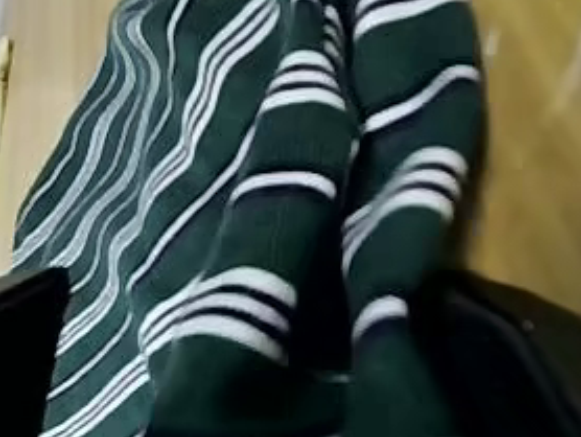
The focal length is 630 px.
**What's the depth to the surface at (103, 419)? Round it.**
Approximately 0.17 meters.

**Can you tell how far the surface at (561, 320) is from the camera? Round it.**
Approximately 0.07 meters.

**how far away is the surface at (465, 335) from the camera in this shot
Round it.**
Approximately 0.08 meters.

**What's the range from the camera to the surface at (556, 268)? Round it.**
Approximately 0.09 meters.

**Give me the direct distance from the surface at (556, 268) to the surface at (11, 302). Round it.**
Approximately 0.07 meters.

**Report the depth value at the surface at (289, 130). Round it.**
Approximately 0.10 meters.

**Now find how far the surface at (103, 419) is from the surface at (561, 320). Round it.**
Approximately 0.14 meters.

